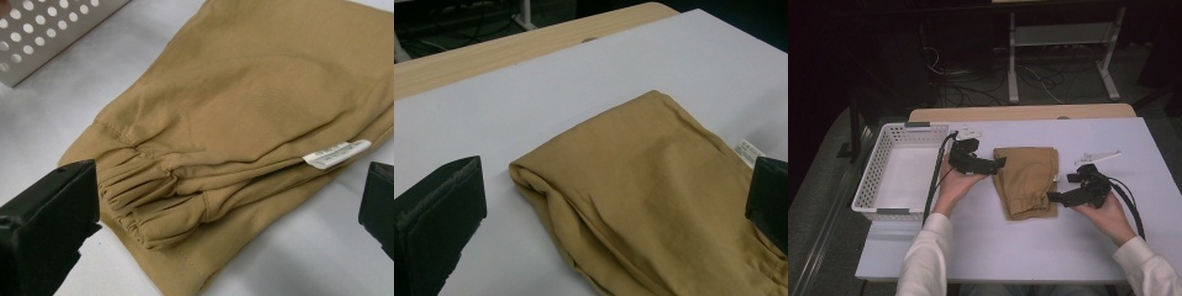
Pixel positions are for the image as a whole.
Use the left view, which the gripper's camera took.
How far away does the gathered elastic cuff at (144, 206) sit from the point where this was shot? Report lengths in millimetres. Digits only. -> 142
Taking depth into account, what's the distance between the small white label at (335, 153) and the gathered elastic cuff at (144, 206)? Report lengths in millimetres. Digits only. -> 98
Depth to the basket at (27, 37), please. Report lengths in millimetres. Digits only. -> 277
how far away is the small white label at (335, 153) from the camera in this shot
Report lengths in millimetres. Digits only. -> 125
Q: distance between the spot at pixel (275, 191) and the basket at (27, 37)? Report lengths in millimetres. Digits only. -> 290
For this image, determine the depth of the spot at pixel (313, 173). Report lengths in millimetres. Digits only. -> 139
